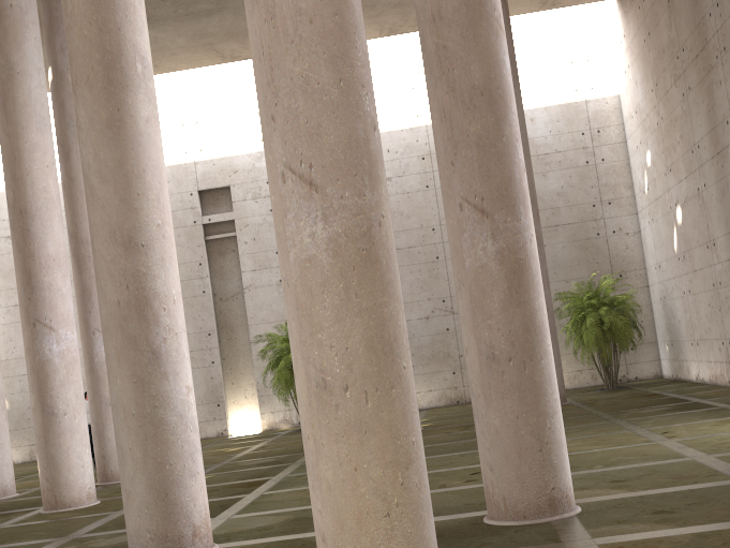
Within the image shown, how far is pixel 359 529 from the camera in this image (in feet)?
19.4

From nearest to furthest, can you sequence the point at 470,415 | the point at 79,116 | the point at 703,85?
the point at 79,116, the point at 703,85, the point at 470,415

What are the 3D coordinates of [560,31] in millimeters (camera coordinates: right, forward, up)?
(5682, 27913, 7045)

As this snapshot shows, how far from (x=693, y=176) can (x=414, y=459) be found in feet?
55.1

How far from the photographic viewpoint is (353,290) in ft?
19.9

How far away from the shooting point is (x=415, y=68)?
28226 mm

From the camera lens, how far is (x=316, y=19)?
622 cm

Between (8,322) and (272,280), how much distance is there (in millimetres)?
8183

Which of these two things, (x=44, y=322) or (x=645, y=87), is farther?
(x=645, y=87)

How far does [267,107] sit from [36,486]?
50.8ft

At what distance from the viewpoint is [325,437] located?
604cm

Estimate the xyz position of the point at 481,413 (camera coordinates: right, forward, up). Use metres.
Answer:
(1.05, 8.47, -1.25)

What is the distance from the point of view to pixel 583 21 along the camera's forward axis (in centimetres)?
2807

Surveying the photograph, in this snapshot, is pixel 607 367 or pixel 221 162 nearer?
pixel 607 367

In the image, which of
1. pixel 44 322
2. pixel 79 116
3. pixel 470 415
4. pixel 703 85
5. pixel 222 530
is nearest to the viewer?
pixel 79 116

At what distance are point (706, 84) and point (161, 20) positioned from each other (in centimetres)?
1279

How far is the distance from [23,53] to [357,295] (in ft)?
35.8

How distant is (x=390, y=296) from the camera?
6.20m

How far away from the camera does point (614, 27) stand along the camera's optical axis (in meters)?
27.0

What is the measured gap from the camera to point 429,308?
1087 inches

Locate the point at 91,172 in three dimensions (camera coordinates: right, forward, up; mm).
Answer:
(-2612, 9155, 971)

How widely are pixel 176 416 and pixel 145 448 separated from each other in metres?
0.41

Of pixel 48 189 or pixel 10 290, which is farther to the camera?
pixel 10 290
